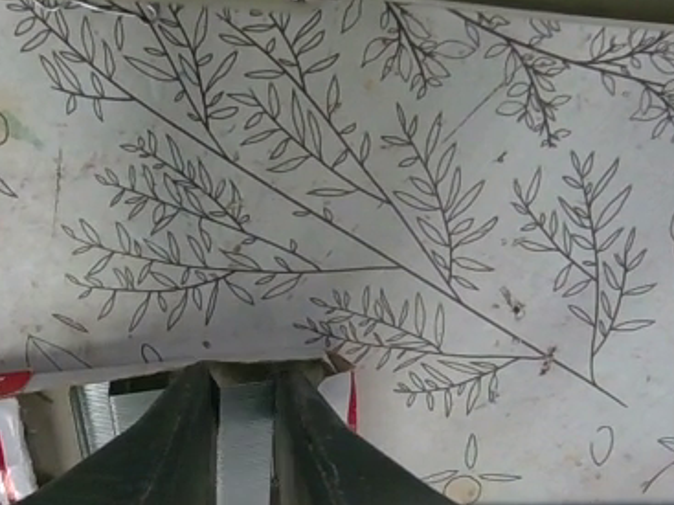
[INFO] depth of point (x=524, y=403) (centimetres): 17
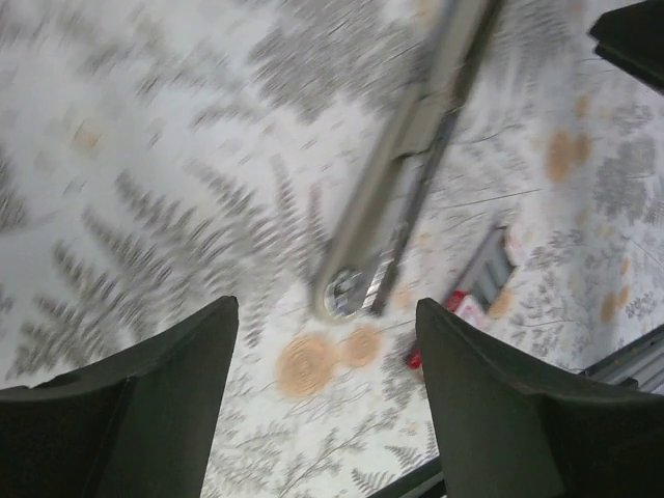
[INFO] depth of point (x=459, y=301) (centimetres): 29
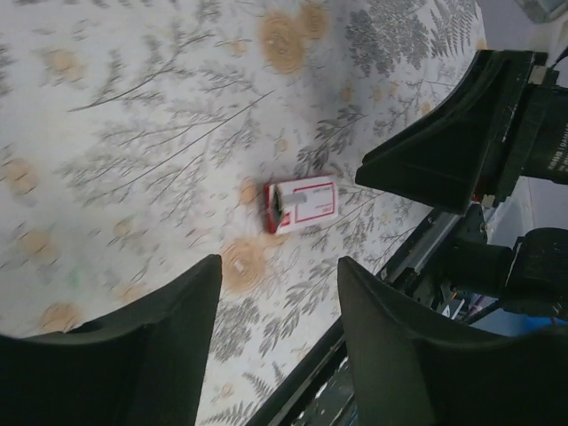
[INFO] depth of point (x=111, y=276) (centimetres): 20
